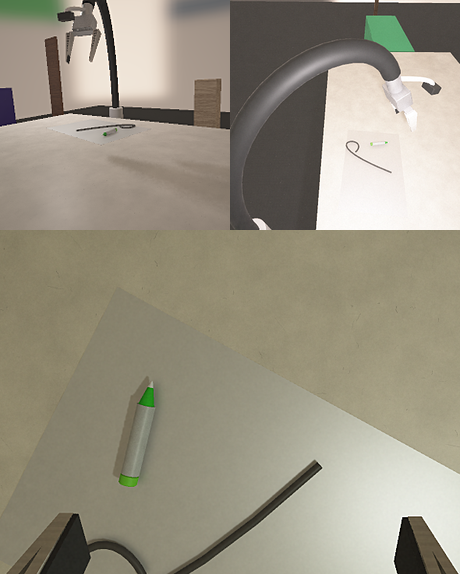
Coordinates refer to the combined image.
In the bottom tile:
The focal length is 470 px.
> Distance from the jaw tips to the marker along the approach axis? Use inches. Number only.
8.7
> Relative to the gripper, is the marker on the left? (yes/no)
yes
